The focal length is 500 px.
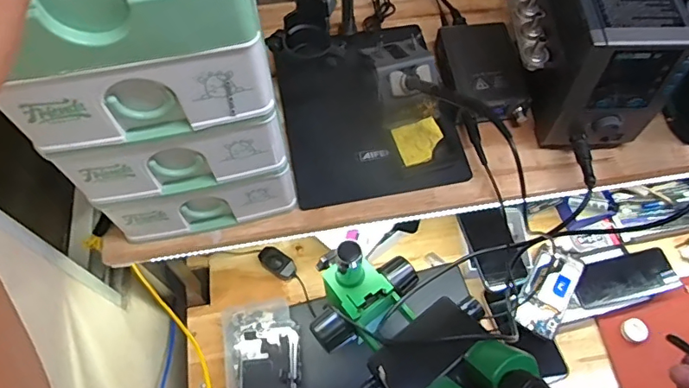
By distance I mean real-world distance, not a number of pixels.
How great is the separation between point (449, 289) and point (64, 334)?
1.740ft

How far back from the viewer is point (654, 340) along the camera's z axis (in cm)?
72.2

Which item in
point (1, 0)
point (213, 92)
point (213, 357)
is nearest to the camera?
point (1, 0)

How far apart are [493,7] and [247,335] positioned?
22.91 inches

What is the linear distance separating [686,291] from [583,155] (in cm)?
39.1

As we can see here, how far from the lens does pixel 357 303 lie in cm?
61.0

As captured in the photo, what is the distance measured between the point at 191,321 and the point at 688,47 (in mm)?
735

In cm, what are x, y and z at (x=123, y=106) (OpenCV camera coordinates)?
(-15.6, -6.2, 36.6)

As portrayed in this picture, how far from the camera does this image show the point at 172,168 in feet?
1.461

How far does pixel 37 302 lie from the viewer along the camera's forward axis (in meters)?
0.494

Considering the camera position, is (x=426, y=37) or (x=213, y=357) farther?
(x=213, y=357)

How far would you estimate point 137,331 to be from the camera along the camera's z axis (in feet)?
2.391

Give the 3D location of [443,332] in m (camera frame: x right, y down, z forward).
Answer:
(0.101, 0.141, 0.512)

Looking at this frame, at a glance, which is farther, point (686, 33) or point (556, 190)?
point (556, 190)

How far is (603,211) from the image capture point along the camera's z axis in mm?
816

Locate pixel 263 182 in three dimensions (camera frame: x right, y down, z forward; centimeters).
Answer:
(-7.9, -1.1, 49.7)

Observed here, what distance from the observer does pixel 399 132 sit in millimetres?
565

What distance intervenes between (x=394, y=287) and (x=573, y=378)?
325 millimetres

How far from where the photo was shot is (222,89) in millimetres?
368

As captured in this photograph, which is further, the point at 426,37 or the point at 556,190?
the point at 426,37

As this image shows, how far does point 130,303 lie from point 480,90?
1.816 ft

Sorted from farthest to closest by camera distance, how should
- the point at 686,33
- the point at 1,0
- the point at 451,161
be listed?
the point at 451,161, the point at 686,33, the point at 1,0

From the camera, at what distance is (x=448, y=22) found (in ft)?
2.127
